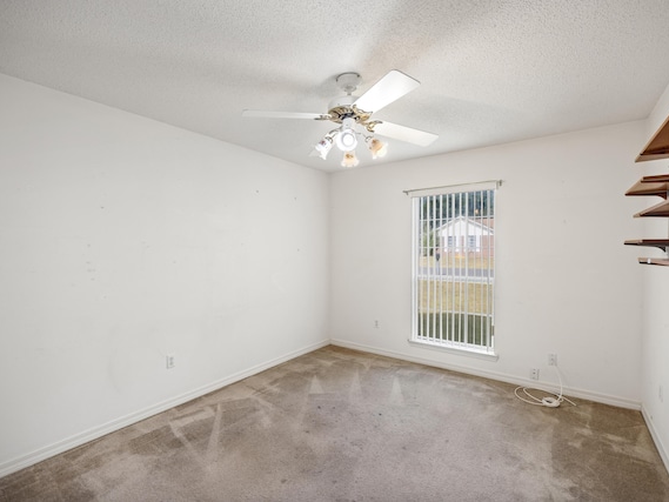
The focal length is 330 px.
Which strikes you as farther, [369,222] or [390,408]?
[369,222]

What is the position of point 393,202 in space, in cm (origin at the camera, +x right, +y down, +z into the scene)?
(76, -62, 428)

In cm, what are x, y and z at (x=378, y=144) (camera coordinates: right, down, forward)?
(29, -72, 223)

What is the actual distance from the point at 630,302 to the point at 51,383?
4.58m

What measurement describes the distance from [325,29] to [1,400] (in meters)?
2.91

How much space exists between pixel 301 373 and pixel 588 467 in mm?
2567

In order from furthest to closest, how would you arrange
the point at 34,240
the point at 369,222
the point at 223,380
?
the point at 369,222, the point at 223,380, the point at 34,240

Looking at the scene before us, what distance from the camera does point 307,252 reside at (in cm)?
454

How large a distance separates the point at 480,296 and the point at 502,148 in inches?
62.9

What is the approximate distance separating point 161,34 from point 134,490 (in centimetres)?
255

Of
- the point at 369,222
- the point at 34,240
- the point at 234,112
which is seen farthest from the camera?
the point at 369,222

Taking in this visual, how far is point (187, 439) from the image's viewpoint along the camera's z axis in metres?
2.48

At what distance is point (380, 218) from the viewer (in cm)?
440

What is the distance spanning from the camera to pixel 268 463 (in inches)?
86.2

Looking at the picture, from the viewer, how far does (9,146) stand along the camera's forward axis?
214cm

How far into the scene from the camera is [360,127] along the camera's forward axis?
2890 mm

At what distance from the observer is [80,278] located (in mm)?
2443

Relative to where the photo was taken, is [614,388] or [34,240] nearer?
[34,240]

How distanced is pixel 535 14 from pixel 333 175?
3.43 metres

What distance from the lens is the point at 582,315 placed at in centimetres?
309

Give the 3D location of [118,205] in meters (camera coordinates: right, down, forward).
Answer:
(-1.72, -0.37, 2.66)

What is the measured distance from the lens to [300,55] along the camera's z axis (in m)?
1.89
